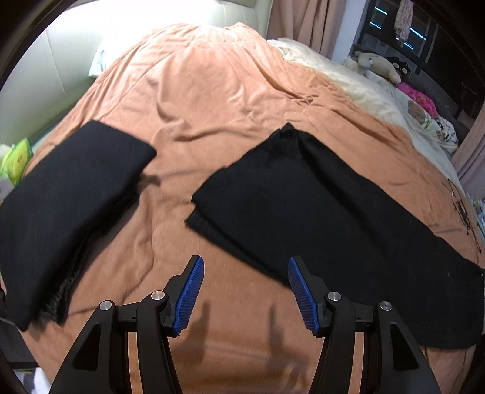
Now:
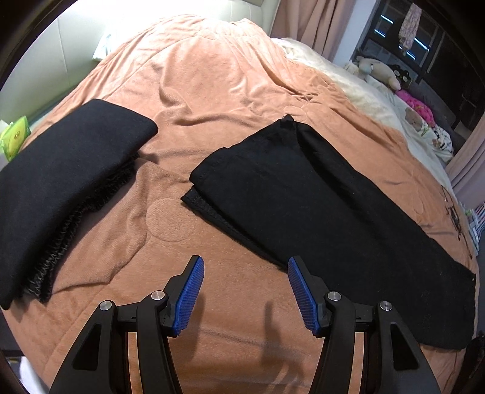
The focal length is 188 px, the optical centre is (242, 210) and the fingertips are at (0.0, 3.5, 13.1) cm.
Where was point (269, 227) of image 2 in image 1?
[272, 246]
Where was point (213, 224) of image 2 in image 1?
[217, 246]
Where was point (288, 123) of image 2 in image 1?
[288, 133]
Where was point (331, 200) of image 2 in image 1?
[334, 212]
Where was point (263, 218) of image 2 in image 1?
[265, 238]
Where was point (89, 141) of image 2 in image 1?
[90, 166]
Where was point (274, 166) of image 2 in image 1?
[275, 181]
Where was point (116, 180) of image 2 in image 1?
[121, 205]
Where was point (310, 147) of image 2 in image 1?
[312, 156]
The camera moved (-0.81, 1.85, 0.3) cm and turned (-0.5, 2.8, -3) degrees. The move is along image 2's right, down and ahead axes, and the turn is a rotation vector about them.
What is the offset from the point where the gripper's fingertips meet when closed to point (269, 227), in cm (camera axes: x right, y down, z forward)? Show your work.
Match in image 1: (272, 246)
Lens distortion: too large to triangulate
Estimated depth ≈ 18.3 cm
Right of the camera = (x - centre x) * depth / focal length = (269 - 242) * 18.3 / 188 = 2.6 cm
Down from the camera = (y - centre y) * depth / focal length = (227 - 210) * 18.3 / 188 = 1.7 cm
Offset = (right, down, depth) - fingertips = (2.6, 1.7, 18.3) - (0.0, 3.5, 13.1) = (2.6, -1.8, 5.2) cm
Would closing now pinch that exact spot? no
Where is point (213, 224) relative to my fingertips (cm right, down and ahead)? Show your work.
Match in image 1: (217, 246)
Lens distortion: small
With the camera's turn undone = (217, 246) rotated by (0.5, -2.8, 3) degrees = (206, 243)
Disparity in y = 243 - 224 = 19 px
Pixels from centre = 243 - 210 = 33 px
Depth = (focal length * move down - pixels from centre * move ahead) / disparity = (188 * 1.85 - 33 * 0.3) / 19 = (347.8 - 9.9) / 19 = 337.9 / 19 = 17.8 cm
Right of the camera = (x - centre x) * depth / focal length = (213 - 242) * 17.8 / 188 = -2.7 cm
Down from the camera = (y - centre y) * depth / focal length = (224 - 210) * 17.8 / 188 = 1.3 cm
Offset = (right, down, depth) - fingertips = (-2.7, 1.3, 17.8) - (0.0, 3.5, 13.1) = (-2.7, -2.2, 4.7) cm
Would closing now pinch that exact spot? no
